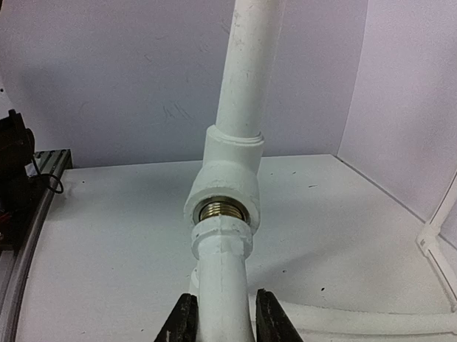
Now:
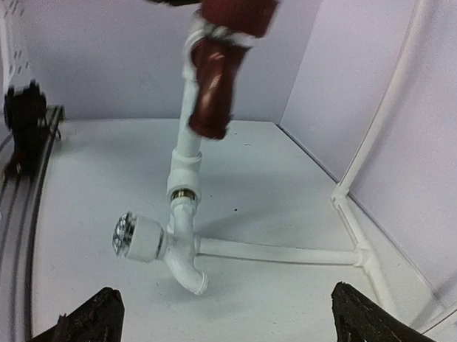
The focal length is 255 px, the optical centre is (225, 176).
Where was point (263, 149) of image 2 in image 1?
[330, 188]
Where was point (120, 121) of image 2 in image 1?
[142, 166]
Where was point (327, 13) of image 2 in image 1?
[374, 15]
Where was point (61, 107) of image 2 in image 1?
[68, 152]
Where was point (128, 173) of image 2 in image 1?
[154, 241]
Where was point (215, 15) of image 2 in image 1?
out of view
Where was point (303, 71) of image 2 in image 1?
[358, 87]
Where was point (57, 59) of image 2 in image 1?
[57, 90]
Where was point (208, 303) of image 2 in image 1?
out of view
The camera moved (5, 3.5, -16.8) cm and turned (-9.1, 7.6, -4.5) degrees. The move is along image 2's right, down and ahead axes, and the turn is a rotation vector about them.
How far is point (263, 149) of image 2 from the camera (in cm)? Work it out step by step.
In image 1: (330, 188)
Lens distortion: too large to triangulate
Estimated depth ≈ 73.1 cm
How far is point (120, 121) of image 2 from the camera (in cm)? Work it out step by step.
In image 1: (142, 166)
Lens distortion: too large to triangulate
Estimated depth ≈ 67.2 cm
